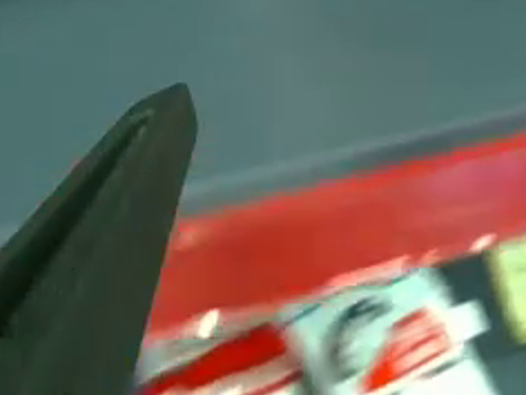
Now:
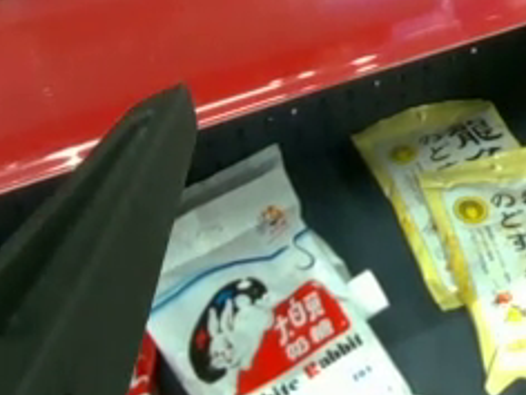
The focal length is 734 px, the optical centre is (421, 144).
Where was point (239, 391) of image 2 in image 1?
[362, 390]
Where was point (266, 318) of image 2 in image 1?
[384, 333]
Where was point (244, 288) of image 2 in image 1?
[367, 308]
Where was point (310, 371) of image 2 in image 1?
[419, 380]
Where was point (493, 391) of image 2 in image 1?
out of view
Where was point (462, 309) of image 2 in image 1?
out of view
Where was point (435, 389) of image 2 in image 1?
out of view
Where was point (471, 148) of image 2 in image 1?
out of view
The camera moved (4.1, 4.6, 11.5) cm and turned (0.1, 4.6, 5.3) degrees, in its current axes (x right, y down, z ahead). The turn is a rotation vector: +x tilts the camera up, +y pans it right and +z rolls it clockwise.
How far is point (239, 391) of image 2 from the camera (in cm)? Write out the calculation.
In image 1: (362, 390)
Lens distortion: small
Corrected for the turn = (362, 390) rotated by (-0.1, -4.6, -5.3) degrees = (326, 401)
Disparity in x = 326 - 239 = 87 px
Pixels from centre = 326 - 421 = -95 px
Depth = (focal length * move right - pixels from centre * move ahead) / disparity = (734 * 4.1 - (-95) * 11.5) / 87 = (3009.4 - (-1092.5)) / 87 = 4101.9 / 87 = 47.1 cm
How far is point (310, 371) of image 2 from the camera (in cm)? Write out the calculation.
In image 1: (419, 380)
Lens distortion: small
Corrected for the turn = (419, 380) rotated by (-0.1, -4.6, -5.3) degrees = (382, 384)
Disparity in x = 382 - 310 = 72 px
Pixels from centre = 382 - 421 = -39 px
Depth = (focal length * move right - pixels from centre * move ahead) / disparity = (734 * 4.1 - (-39) * 11.5) / 72 = (3009.4 - (-448.5)) / 72 = 3457.9 / 72 = 48.0 cm
